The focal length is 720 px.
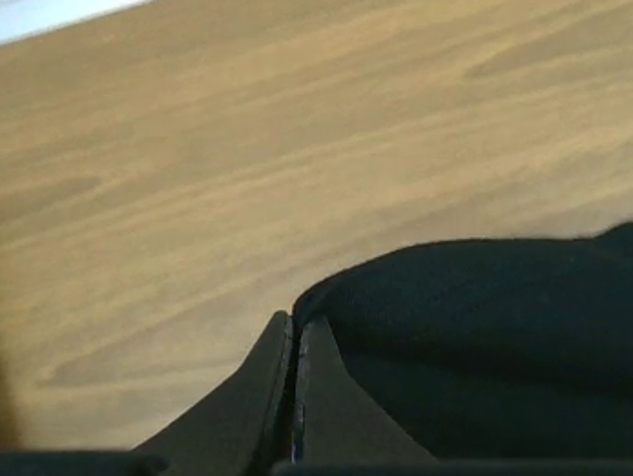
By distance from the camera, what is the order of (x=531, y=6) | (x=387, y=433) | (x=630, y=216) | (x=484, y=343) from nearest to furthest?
(x=387, y=433)
(x=484, y=343)
(x=630, y=216)
(x=531, y=6)

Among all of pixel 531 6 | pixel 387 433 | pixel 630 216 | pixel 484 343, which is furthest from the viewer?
pixel 531 6

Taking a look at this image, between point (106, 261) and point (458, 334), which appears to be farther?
point (106, 261)

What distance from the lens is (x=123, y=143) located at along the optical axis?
0.936 feet

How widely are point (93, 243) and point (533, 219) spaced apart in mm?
166

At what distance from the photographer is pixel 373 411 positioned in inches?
3.65

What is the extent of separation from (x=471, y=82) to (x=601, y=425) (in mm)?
130

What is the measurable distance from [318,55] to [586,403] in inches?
6.33

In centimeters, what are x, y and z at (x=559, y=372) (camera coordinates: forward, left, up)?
(22.7, -7.8, -4.3)

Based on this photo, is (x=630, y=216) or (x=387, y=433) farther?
(x=630, y=216)

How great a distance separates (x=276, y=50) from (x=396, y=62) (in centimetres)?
4.8

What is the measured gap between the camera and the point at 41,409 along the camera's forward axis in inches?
10.53

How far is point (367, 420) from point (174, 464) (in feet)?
0.086

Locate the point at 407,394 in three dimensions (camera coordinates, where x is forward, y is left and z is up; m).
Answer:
(0.233, -0.030, -0.051)

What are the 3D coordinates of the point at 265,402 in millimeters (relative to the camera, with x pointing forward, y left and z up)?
(96, 7, -22)

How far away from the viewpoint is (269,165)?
10.78 inches

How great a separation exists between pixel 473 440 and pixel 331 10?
17.1 cm

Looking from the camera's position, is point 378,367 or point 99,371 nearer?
point 378,367

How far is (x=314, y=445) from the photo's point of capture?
3.17 inches

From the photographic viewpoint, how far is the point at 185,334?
265 mm

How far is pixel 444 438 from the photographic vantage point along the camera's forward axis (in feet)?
0.758

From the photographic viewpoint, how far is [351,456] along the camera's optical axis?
7.8cm

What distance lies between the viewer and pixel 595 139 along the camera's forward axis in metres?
0.257
